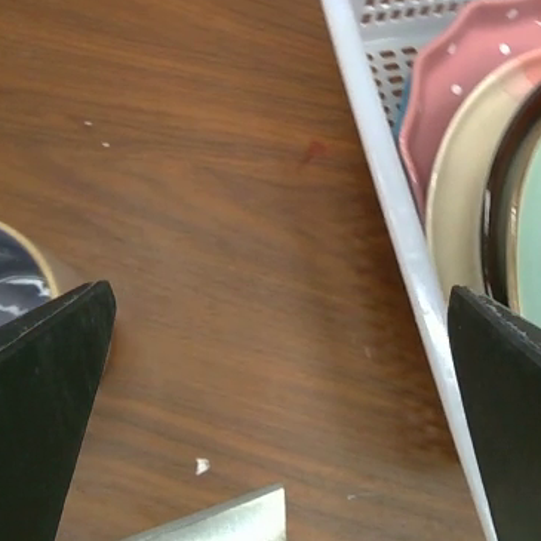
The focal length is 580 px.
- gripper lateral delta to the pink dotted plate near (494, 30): 121mm to the right
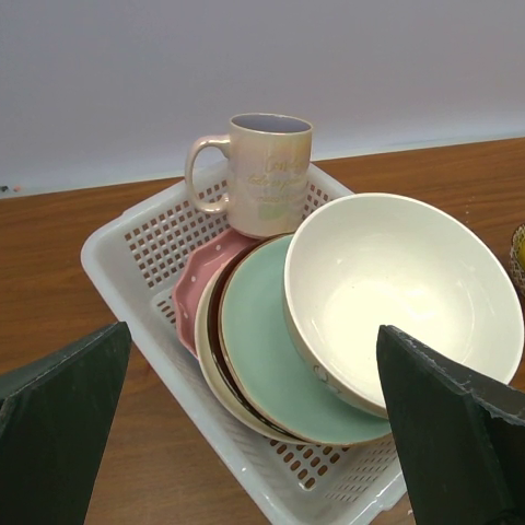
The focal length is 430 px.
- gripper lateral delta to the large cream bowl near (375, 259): 99mm to the right
